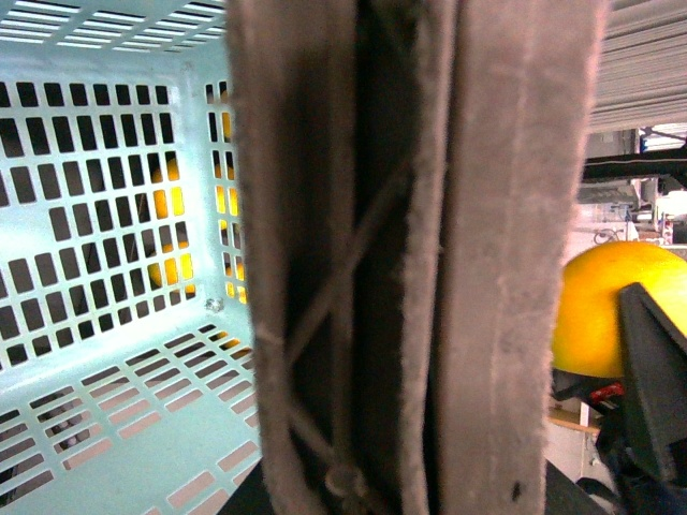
Input: What is the distance between the camera and the point at <22, 158> (metres)? No need to be exact.
Output: 0.23
Input: i need the depth for the point at <91, 315>
[metres] No need to be exact.
Output: 0.27
Input: What's the distance to the point at <39, 439> from the camera position (metres)? No need to be exact.
Output: 0.28
Input: Given the point at <67, 180> and the point at <158, 311>, return the one farther from the camera.
Output: point at <158, 311>
Input: What distance is the point at <90, 335> from the camera at (metres)? No need to be exact.
Output: 0.28
Input: depth from camera for the point at <179, 214>
[metres] No need to be exact.
Output: 0.31
Input: Next, the distance between the point at <91, 315> and the point at <22, 158>. [metres] No need to be exact.
Output: 0.10
